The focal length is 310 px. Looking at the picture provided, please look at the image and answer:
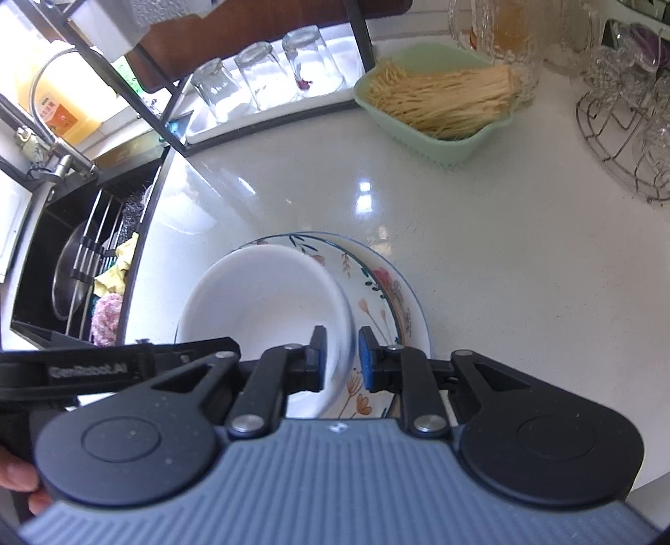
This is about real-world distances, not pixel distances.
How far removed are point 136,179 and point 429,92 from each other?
524 mm

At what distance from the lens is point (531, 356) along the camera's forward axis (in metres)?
0.199

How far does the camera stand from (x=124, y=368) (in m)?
0.103

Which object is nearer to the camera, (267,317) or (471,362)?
(471,362)

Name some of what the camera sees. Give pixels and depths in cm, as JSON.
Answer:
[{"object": "mint-green plastic basket", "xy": [460, 144], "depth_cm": 21.5}]

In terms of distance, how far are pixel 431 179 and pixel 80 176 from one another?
75.1 cm

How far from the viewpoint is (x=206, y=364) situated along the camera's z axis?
8.1 cm

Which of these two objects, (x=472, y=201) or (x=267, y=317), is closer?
(x=267, y=317)

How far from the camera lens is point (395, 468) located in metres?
0.043

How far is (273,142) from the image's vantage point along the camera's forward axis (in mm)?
355

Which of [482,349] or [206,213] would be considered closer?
[482,349]

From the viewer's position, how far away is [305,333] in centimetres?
16.9

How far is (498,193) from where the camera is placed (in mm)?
256

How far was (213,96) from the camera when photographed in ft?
1.245

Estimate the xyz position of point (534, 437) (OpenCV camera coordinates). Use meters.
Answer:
(0.038, 0.035, 0.045)

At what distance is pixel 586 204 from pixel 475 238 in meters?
0.130

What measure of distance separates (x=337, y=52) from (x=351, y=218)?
28.0 centimetres

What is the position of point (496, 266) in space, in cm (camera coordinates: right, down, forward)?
(13.0, 0.5, 23.3)
